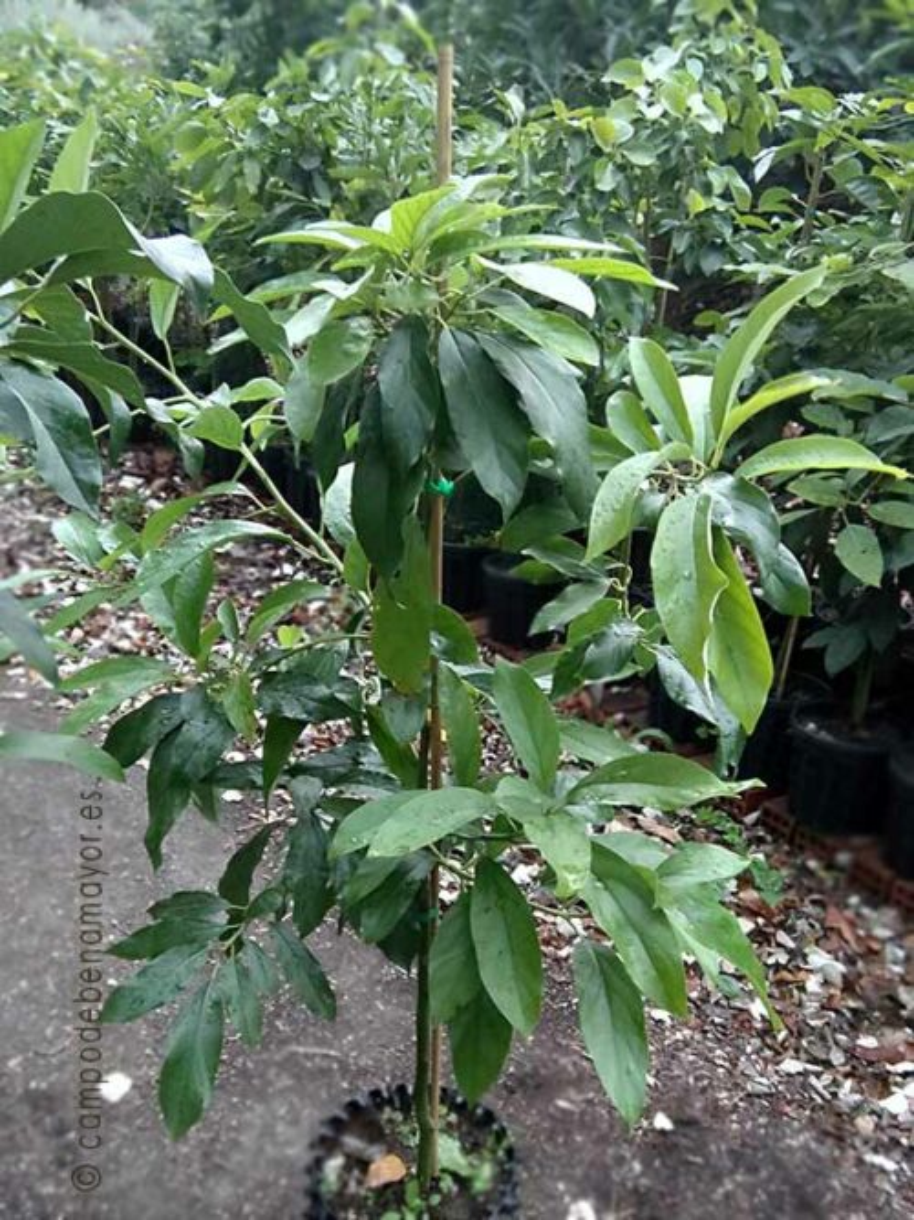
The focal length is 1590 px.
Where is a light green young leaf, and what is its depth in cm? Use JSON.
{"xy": [739, 642], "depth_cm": 133.1}
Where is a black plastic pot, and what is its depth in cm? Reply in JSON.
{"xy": [838, 772], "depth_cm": 270.8}
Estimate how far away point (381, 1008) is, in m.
2.32
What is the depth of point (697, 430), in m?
1.41
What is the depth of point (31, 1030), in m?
2.23
